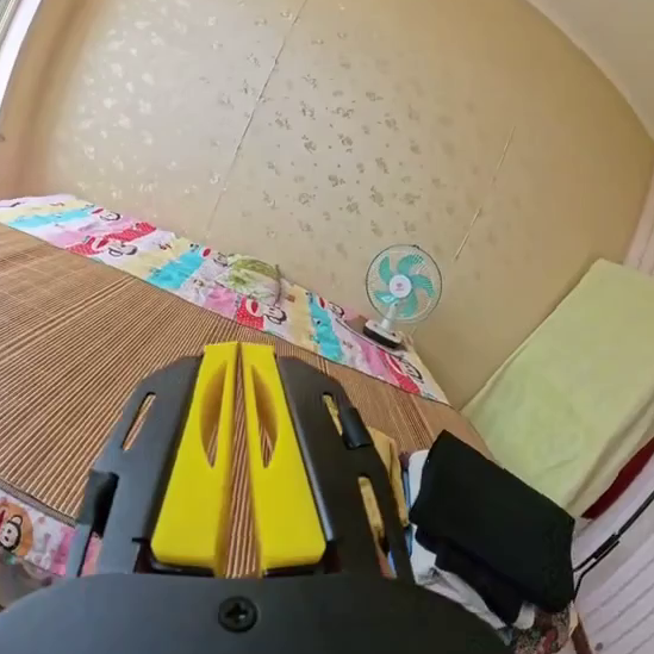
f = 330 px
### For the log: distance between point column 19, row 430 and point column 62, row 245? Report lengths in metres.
0.92

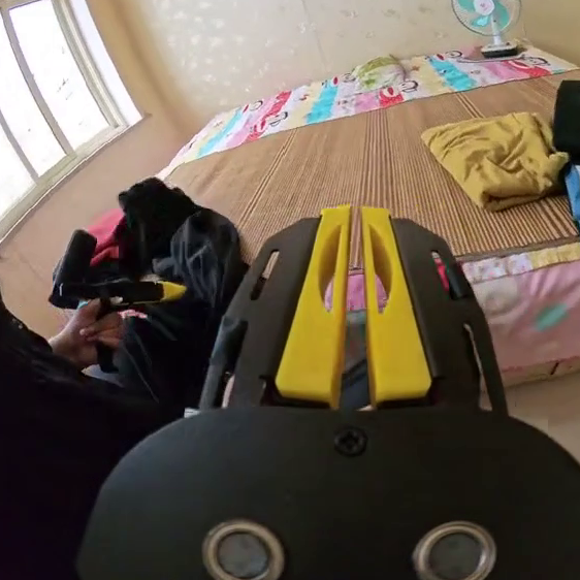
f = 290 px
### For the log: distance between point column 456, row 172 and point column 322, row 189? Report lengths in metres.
0.36

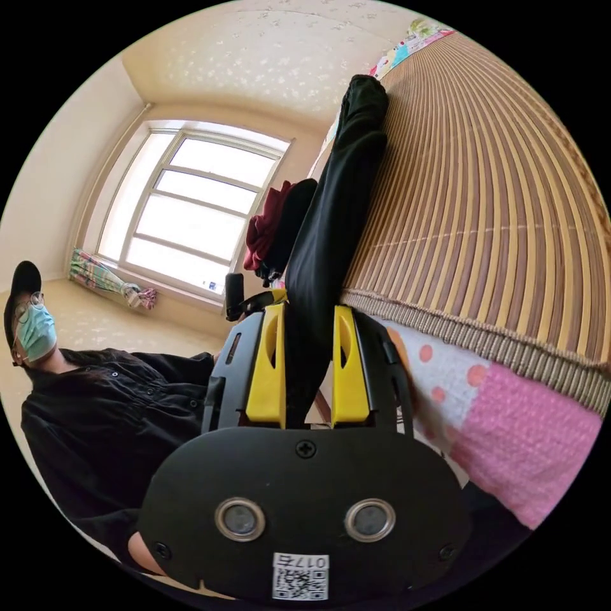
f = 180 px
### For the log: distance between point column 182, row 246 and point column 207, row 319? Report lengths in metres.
0.85

